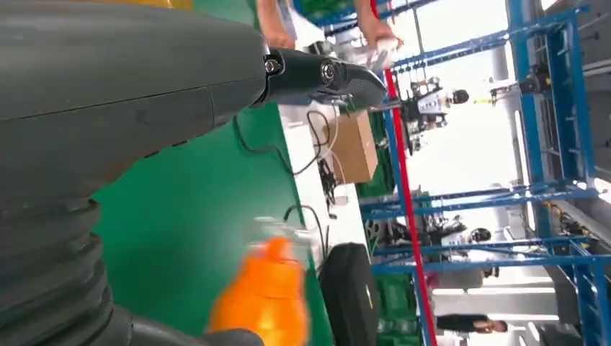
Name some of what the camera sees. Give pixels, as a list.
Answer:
- blurred bottle (263, 298)

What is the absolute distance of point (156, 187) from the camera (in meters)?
0.351
